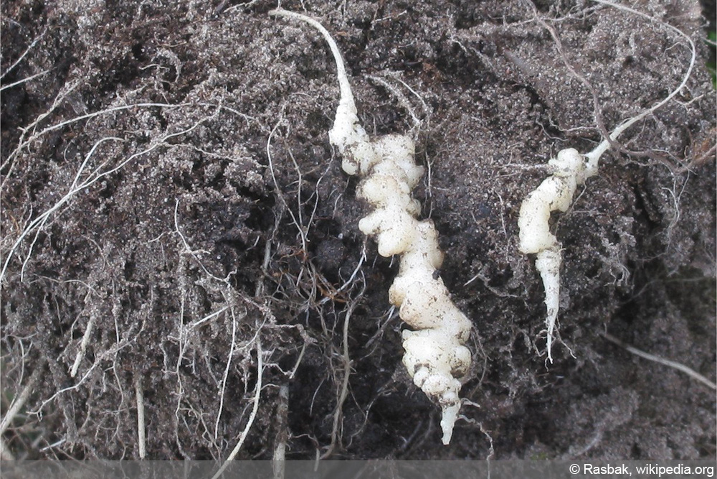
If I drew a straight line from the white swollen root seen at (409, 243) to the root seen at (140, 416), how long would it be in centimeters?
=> 5.6 centimeters
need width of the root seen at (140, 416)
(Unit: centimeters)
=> 0.1 centimeters
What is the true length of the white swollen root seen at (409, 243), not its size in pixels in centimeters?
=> 7.5 centimeters
